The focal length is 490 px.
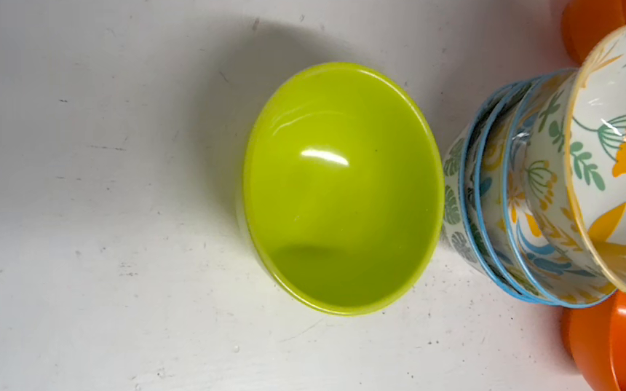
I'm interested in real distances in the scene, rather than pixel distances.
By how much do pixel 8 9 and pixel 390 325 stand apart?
256 mm

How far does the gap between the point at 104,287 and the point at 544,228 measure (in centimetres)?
21.1

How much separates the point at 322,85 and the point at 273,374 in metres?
0.146

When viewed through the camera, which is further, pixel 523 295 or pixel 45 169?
pixel 523 295

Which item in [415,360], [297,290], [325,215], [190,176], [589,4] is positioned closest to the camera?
[297,290]

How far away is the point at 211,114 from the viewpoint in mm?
260

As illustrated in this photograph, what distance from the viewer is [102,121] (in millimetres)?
233

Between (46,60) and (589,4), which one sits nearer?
(46,60)

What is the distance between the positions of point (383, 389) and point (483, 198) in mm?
124

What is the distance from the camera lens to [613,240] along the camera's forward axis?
28.6cm

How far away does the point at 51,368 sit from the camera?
211mm

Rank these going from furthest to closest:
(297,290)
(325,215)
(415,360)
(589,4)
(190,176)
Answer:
(589,4) → (415,360) → (325,215) → (190,176) → (297,290)

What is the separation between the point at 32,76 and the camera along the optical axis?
0.723ft

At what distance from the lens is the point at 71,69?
0.751 feet

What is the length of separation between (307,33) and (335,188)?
0.284 feet

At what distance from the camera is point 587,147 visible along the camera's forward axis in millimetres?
294

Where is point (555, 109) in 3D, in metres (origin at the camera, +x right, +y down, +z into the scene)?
(0.109, -0.035, 0.238)

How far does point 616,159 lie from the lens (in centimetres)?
28.9

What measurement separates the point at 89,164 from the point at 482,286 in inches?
10.28

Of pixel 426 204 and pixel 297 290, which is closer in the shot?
pixel 297 290

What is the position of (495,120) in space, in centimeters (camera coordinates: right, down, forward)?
(9.4, -3.5, 27.0)

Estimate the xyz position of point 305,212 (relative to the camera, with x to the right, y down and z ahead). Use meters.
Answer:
(-0.006, 0.010, 0.272)

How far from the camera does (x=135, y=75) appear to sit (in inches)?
9.55
